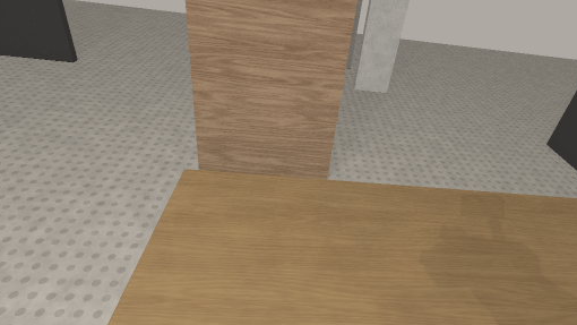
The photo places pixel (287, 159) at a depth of 1.60 metres.
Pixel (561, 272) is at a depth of 0.48 metres.
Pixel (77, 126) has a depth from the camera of 1.92 metres.
